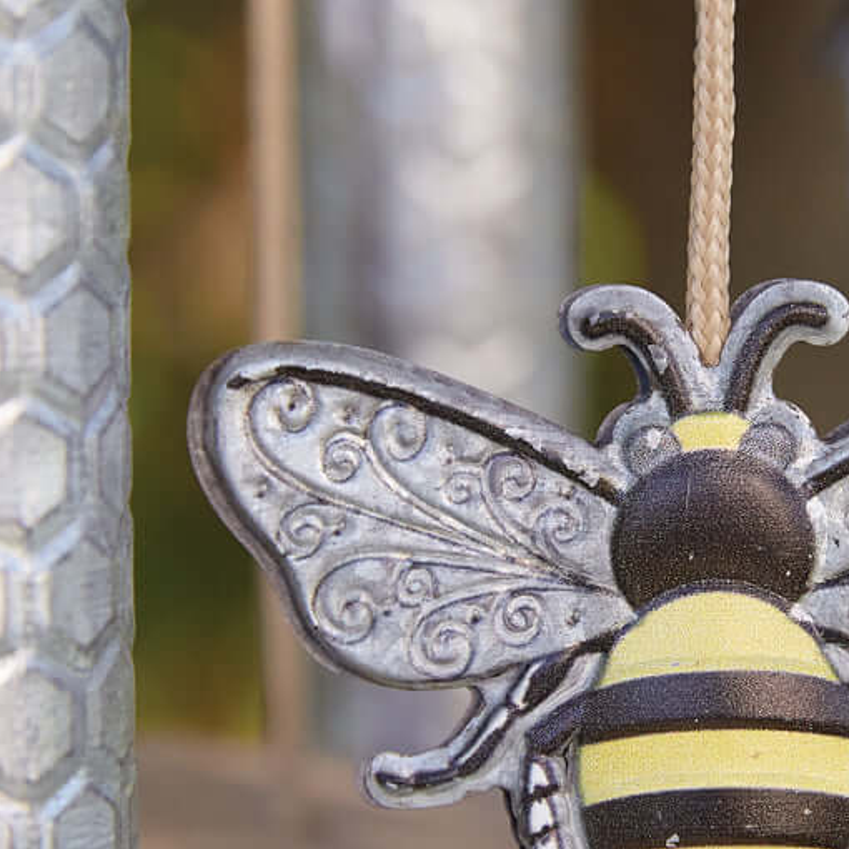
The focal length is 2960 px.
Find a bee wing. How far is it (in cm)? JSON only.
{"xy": [407, 511], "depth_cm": 18.4}
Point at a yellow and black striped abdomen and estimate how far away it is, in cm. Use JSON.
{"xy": [718, 783], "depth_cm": 18.3}
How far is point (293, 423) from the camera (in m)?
0.18
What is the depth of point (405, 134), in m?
0.26
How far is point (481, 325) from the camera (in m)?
0.27
